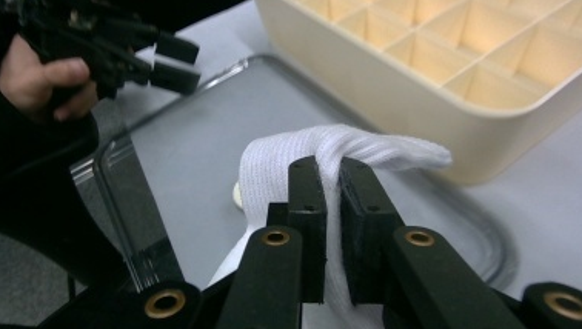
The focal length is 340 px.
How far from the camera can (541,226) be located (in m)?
0.197

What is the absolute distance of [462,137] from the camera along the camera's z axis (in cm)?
18.6

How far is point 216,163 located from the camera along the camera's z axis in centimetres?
28.0

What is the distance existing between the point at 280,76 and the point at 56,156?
22.9cm

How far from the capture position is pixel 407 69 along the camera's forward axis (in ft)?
0.627

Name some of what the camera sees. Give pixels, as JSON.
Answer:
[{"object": "white knitted cloth", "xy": [334, 148]}, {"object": "cream divided tray", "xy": [465, 48]}, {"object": "clear lid", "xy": [204, 146]}]

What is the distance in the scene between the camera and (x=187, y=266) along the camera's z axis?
0.229 m

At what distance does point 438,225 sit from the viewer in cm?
21.0

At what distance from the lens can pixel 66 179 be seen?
373 mm

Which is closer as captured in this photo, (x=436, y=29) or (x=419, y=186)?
(x=419, y=186)

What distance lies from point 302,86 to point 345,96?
0.167 ft

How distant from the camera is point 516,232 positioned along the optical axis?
0.198 meters

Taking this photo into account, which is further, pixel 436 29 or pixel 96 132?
pixel 96 132

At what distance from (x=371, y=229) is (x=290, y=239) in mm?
20

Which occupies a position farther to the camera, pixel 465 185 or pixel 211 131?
pixel 211 131

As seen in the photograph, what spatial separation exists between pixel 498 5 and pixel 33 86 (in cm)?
37.7

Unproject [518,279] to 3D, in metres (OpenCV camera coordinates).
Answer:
(0.127, 0.064, 0.184)

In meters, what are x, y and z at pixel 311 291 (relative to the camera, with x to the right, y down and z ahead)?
(0.005, 0.031, 0.081)
